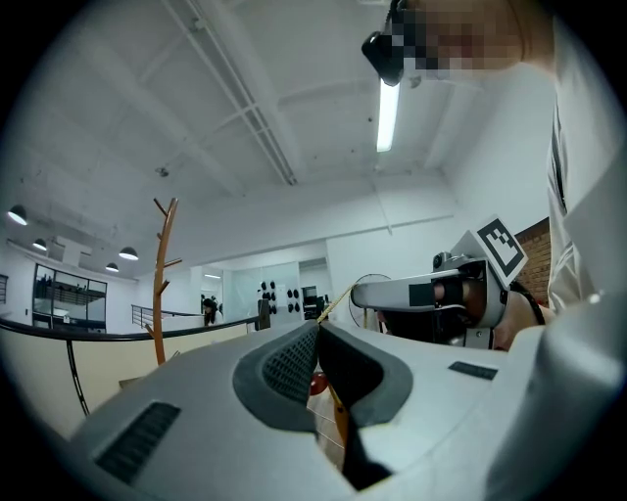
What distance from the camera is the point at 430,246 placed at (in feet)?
6.83

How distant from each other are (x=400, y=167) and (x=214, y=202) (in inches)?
168.55

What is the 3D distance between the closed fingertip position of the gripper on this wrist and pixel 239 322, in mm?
2057

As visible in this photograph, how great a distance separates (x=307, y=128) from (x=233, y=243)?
2532 mm

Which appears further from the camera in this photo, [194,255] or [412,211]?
[194,255]

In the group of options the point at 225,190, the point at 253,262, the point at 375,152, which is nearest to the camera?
the point at 375,152

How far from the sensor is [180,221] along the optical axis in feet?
11.21

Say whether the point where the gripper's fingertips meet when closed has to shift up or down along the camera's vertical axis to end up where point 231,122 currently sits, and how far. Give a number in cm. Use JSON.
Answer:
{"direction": "up", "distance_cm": 192.5}

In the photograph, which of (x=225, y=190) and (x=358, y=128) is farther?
(x=225, y=190)

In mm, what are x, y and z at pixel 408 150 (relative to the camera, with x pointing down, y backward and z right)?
(-1730, -2047, 1624)

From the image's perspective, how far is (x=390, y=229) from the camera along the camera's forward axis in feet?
7.37

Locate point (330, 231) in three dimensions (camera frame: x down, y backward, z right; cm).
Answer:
(-29.6, -245.9, 26.4)

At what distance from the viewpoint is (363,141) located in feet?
6.78

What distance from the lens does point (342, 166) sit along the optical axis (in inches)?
102.56

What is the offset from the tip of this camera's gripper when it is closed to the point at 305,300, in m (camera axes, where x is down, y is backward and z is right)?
(1.562, -4.323, -0.310)

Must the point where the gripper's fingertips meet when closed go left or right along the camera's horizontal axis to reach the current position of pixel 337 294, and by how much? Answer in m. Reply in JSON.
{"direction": "right", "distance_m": 0.347}

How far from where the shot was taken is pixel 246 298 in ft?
14.83

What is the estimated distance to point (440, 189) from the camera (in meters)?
2.18

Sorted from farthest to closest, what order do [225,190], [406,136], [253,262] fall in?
[253,262] → [225,190] → [406,136]

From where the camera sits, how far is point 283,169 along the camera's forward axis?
97.69 inches

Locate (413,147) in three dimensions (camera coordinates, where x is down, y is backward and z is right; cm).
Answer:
(-176.7, -197.8, 171.2)

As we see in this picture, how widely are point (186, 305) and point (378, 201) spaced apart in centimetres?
518.7

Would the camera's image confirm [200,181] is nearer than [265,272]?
Yes

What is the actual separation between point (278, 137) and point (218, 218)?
7.683 ft

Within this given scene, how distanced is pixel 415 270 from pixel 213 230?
4.19 meters

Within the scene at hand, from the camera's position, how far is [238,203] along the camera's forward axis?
3.06 meters

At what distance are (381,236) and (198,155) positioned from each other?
344.1 centimetres
